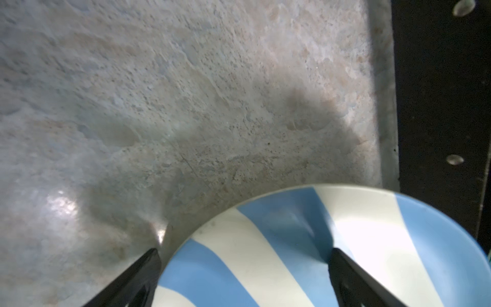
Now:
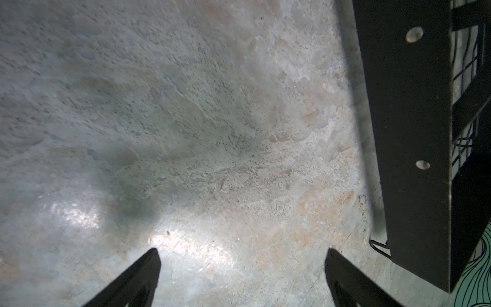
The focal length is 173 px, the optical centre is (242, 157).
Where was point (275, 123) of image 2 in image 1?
[294, 108]
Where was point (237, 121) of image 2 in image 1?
[254, 103]
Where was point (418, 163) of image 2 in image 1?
[449, 158]
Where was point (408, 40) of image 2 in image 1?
[455, 13]
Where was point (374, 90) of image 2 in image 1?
[405, 75]
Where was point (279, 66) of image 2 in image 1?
[302, 42]
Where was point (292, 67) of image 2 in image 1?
[315, 45]
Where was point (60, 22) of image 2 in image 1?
out of view
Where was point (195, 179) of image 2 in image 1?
[205, 167]
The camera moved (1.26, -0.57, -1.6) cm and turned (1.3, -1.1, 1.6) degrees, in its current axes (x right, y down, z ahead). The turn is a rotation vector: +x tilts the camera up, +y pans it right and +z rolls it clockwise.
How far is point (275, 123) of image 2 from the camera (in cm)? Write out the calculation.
Match in image 1: (294, 108)
Lens distortion: small
Corrected for the turn = (294, 108) rotated by (-1.3, 1.1, -1.6) degrees = (296, 110)
Parallax in x = 296 - 275 = 21 px
Pixels from centre = 296 - 242 = 54 px
Depth = (focal length * move right - pixels from centre * move ahead) / parallax = (173 * 1.26 - 54 * (-1.6)) / 21 = (217.98 - (-86.4)) / 21 = 304.38 / 21 = 14.5 cm
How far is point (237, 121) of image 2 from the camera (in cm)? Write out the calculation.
Match in image 1: (254, 103)
Lens distortion: small
Corrected for the turn = (254, 103) rotated by (-1.3, 1.1, -1.6) degrees = (256, 107)
Parallax in x = 256 - 237 = 19 px
Pixels from centre = 256 - 242 = 14 px
Depth = (focal length * move right - pixels from centre * move ahead) / parallax = (173 * 1.26 - 14 * (-1.6)) / 19 = (217.98 - (-22.4)) / 19 = 240.38 / 19 = 12.7 cm
